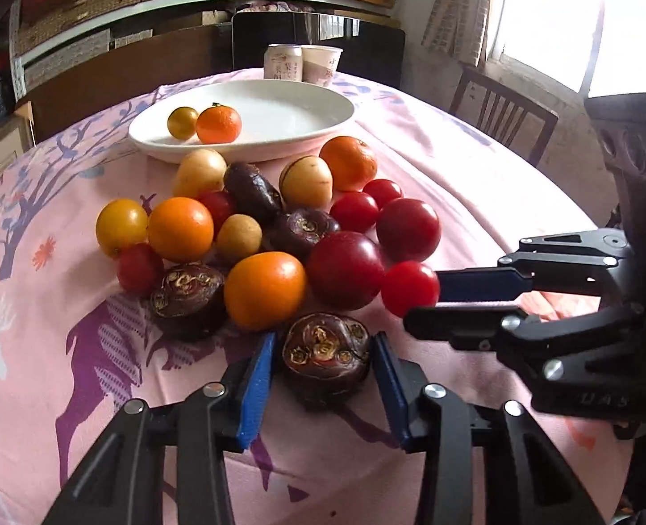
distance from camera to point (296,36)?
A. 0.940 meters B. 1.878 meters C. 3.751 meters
B
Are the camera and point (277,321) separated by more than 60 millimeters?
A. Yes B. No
A
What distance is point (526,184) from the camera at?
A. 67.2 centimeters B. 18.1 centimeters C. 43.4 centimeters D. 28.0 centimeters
D
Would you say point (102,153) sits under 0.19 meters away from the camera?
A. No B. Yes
A
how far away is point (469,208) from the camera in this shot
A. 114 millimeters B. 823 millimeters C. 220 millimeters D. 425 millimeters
C
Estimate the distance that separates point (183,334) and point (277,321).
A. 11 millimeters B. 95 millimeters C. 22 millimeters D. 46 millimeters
D
